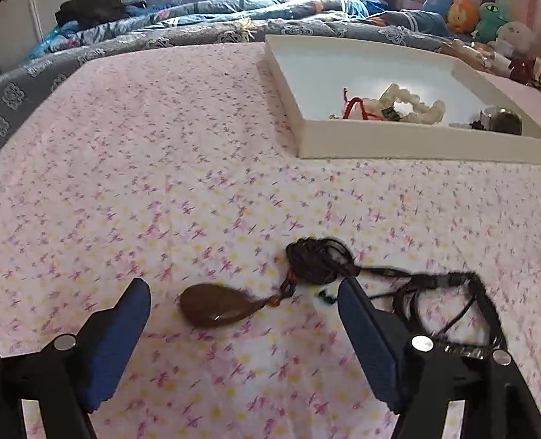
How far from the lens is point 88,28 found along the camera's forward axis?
145.9 cm

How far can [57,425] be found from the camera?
4.0 cm

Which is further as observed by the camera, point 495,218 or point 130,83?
point 130,83

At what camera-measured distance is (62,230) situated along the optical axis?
0.168 meters

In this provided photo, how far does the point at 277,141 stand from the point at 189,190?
3.29 inches

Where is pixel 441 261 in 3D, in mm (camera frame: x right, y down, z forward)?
(107, 27, 167)

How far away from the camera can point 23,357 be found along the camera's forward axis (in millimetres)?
57

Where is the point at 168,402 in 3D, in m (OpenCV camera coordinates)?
(-0.043, 0.081, 0.111)

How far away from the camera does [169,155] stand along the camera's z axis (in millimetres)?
222

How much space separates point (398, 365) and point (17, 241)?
22.9 centimetres

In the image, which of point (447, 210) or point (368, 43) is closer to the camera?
point (447, 210)

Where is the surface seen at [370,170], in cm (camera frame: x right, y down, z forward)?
(7.6, -3.6, 22.0)

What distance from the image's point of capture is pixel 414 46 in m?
0.695

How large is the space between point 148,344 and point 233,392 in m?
0.046

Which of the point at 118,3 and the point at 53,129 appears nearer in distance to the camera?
the point at 53,129

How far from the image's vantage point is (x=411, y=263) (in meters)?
0.166

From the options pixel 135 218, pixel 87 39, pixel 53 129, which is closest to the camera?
pixel 135 218

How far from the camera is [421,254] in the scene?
171 millimetres

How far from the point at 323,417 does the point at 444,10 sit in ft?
5.619

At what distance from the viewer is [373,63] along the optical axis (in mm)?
387

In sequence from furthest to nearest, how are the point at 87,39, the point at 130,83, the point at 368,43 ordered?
the point at 87,39 → the point at 368,43 → the point at 130,83

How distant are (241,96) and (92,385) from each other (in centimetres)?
29.0

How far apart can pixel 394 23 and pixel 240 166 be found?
998 mm
